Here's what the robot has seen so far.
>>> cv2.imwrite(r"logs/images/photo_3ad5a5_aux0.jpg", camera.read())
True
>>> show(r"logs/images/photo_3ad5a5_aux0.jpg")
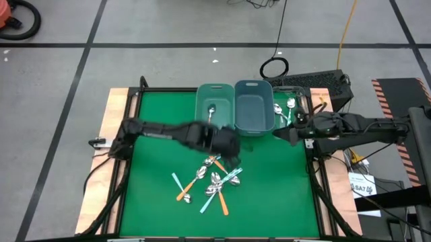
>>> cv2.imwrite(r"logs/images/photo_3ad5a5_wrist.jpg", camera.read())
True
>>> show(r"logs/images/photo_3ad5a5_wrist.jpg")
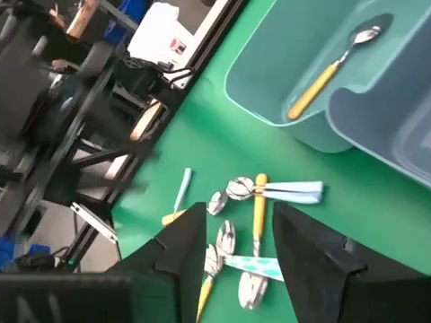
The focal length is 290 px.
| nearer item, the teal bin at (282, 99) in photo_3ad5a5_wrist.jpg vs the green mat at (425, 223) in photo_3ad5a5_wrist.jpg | The green mat. |
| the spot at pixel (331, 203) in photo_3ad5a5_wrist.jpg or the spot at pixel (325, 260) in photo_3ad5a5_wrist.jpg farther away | The spot at pixel (331, 203) in photo_3ad5a5_wrist.jpg. |
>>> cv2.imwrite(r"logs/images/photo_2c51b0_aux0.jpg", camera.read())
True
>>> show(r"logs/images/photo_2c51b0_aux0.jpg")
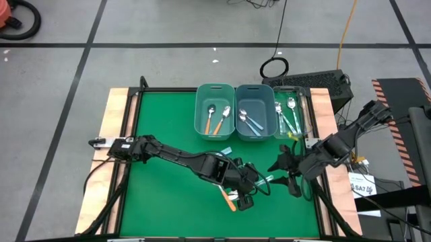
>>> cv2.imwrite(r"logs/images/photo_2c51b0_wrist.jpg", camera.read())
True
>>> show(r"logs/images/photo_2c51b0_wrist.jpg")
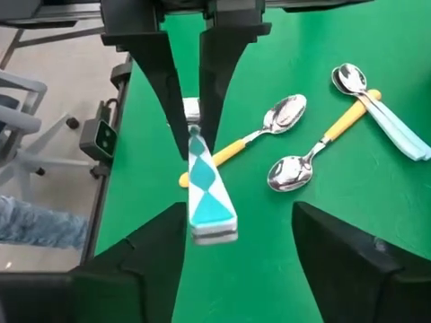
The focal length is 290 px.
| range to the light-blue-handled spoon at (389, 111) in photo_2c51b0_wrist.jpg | 13.6 inches. |
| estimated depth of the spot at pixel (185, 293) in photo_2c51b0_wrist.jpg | 12.2 inches. |
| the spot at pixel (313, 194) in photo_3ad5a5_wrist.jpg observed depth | 14.4 inches. |
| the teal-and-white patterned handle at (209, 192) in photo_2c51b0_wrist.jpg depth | 4.1 inches. |
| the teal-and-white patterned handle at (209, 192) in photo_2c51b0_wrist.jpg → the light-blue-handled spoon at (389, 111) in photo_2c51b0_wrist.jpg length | 12.8 inches. |
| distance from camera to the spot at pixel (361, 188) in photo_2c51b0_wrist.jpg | 12.6 inches. |
